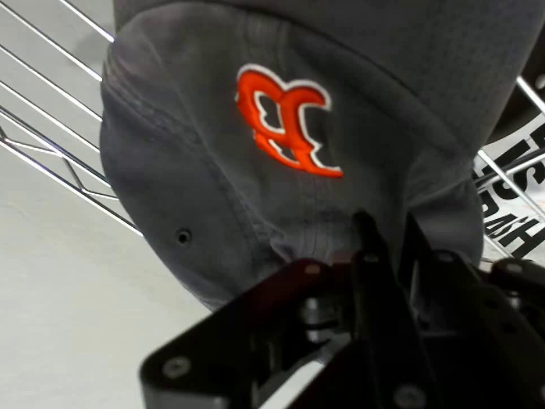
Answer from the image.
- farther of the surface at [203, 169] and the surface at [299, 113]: the surface at [203, 169]
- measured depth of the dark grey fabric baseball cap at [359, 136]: 14.0 cm
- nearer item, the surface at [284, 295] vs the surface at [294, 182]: the surface at [284, 295]
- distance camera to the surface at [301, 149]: 14.8 cm
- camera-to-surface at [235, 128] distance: 15.5 cm
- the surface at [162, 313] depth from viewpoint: 51.7 cm
